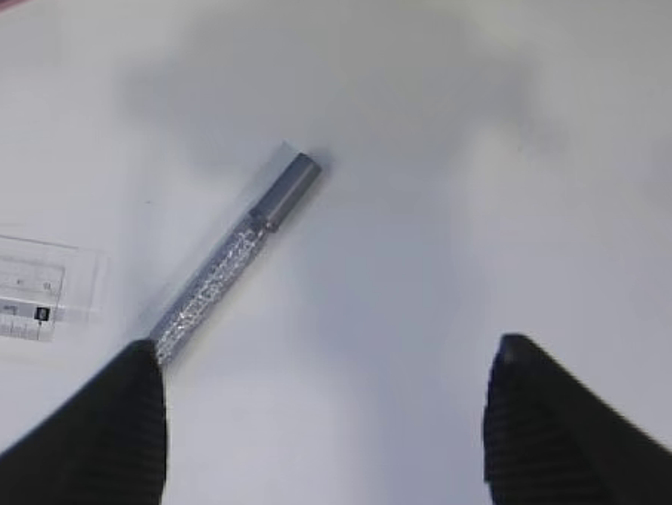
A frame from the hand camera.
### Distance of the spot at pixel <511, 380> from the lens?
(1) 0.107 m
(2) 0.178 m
1

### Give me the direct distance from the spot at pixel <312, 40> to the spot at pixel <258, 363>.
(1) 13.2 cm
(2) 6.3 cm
1

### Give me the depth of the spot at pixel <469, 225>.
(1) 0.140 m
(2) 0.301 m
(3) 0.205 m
2

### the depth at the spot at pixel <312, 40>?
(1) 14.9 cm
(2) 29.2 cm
2

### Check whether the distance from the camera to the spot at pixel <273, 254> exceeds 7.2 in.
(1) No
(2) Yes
2

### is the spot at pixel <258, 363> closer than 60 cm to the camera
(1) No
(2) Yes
2

